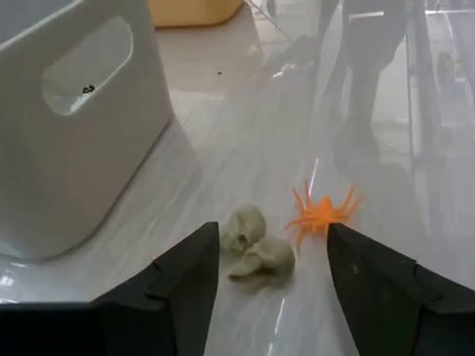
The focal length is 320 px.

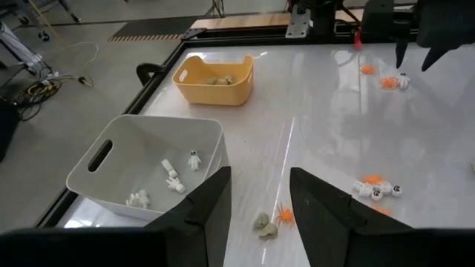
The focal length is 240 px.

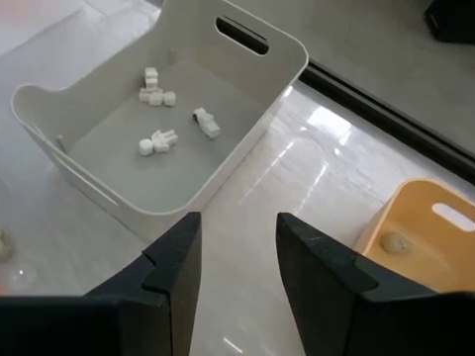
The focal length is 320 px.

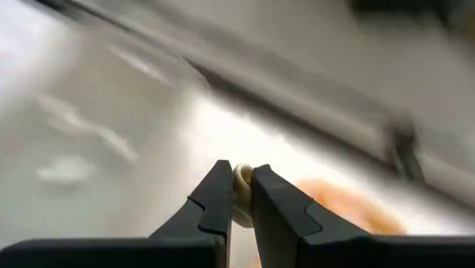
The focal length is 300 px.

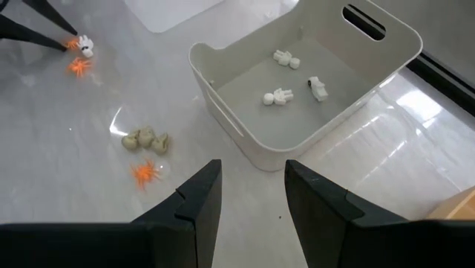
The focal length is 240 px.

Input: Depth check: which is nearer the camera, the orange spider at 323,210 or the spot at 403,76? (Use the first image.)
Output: The orange spider at 323,210
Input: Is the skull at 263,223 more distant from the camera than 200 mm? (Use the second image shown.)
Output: Yes
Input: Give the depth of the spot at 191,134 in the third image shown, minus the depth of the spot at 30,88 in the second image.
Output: -2186 mm
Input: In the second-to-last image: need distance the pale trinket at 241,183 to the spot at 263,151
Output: 218 mm
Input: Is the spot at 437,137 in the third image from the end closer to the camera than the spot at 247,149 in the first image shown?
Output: No
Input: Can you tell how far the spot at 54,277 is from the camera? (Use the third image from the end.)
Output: 219 mm
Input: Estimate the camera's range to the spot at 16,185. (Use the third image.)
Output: 245 mm
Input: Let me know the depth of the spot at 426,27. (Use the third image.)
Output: 2047 mm
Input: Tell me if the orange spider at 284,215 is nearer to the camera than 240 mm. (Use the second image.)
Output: No
